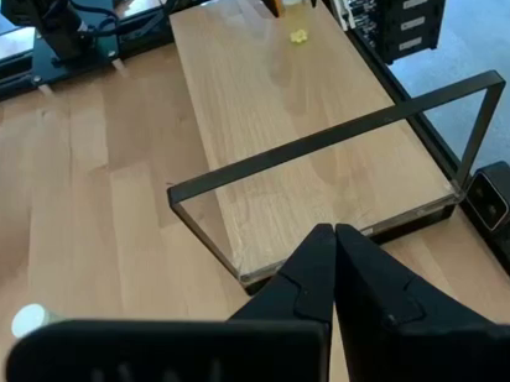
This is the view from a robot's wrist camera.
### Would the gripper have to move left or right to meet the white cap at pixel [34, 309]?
Left.

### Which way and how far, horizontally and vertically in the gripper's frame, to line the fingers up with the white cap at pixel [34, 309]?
Left: 0.220 m, down: 0.153 m.

